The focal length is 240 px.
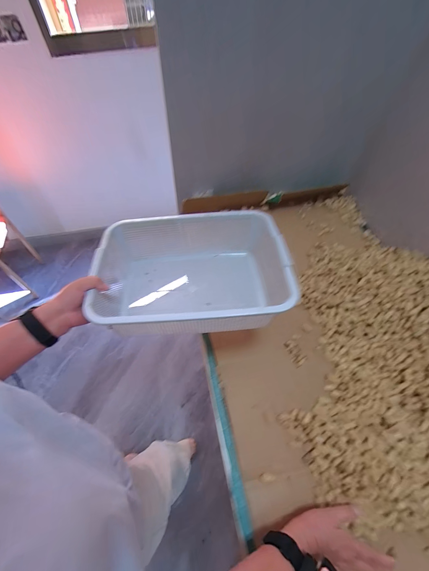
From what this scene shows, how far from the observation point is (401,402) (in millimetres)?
479

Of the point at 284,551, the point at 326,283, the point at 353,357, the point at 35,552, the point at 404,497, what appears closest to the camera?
the point at 35,552

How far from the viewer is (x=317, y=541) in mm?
326

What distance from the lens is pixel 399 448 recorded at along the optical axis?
40.9cm

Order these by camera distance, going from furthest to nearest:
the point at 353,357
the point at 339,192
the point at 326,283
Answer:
the point at 339,192 > the point at 326,283 > the point at 353,357

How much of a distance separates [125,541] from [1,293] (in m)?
1.851

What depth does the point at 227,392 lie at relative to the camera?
19.42 inches

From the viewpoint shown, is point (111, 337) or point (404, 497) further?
point (111, 337)

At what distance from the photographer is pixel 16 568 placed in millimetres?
110

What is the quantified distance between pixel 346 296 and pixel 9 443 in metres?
0.668

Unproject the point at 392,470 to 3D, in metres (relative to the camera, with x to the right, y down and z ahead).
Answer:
(0.303, 0.324, 0.395)

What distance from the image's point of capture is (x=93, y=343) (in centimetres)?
129.6

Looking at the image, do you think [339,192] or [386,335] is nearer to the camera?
[386,335]

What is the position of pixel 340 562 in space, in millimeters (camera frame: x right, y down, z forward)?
(187, 418, 321)

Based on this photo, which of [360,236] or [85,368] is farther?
[85,368]

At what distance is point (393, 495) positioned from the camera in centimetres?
38.1

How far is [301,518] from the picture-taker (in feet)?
1.147

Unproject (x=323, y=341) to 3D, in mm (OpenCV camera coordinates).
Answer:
(255, 142, 569)

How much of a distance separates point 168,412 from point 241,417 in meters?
0.818

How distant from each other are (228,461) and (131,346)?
39.54 inches

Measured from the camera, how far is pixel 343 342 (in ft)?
1.841

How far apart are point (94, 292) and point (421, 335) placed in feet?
2.183

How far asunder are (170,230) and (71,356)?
115.2 cm
